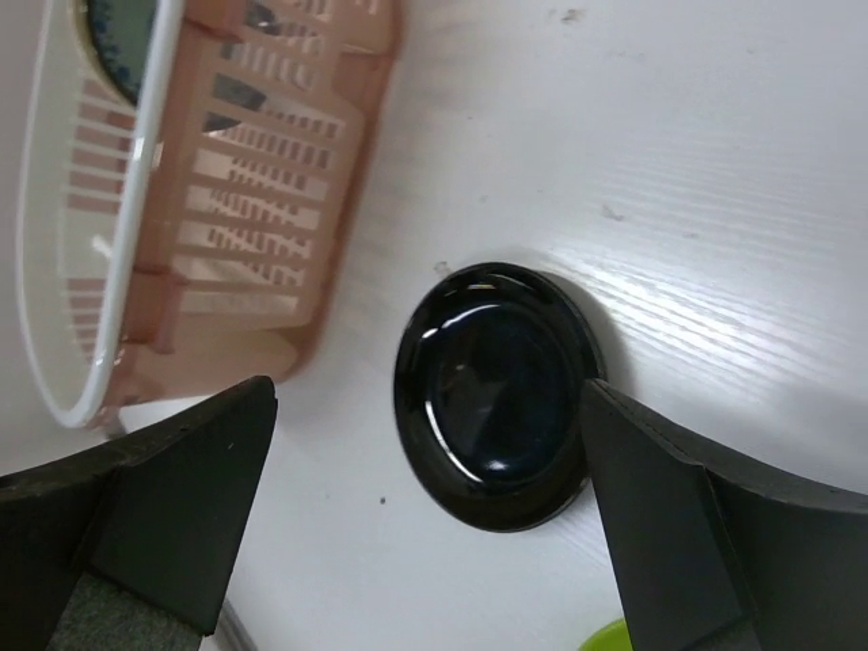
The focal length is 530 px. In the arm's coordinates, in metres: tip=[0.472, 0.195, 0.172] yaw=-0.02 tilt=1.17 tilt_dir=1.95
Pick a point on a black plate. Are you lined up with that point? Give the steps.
Black plate: pixel (498, 353)
Spot straight below the gripper: (641, 393)
Gap right in the image ≈ -0.079 m
Gap up in the image ≈ 0.023 m
Image right, in the arm's axes = (cos(yaw), sin(yaw)) = (cos(-0.02), sin(-0.02)) = (1.000, -0.020)
Image up, in the arm's axes = (-sin(yaw), cos(yaw)) = (0.020, 1.000)
Move = gap right * image right + gap up * image up = -0.079 * (1.000, -0.020) + 0.023 * (0.020, 1.000) = (-0.079, 0.025) m
New position = tip + move = (0.472, 0.195) + (-0.079, 0.025) = (0.393, 0.220) m
Length of the move = sqrt((-0.079)^2 + 0.025^2) = 0.083 m
Lined up (within 0.02 m)? 0.083 >= 0.02, so no
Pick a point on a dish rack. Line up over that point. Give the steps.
Dish rack: pixel (179, 243)
Spot straight below the gripper: (641, 393)
Gap right in the image ≈ -0.214 m
Gap up in the image ≈ 0.087 m
Image right, in the arm's axes = (cos(yaw), sin(yaw)) = (cos(-0.02), sin(-0.02)) = (1.000, -0.020)
Image up, in the arm's axes = (-sin(yaw), cos(yaw)) = (0.020, 1.000)
Move = gap right * image right + gap up * image up = -0.214 * (1.000, -0.020) + 0.087 * (0.020, 1.000) = (-0.212, 0.091) m
New position = tip + move = (0.472, 0.195) + (-0.212, 0.091) = (0.260, 0.286) m
Length of the move = sqrt((-0.212)^2 + 0.091^2) = 0.231 m
Lined up before the move (within 0.02 m)? 0.231 >= 0.02, so no
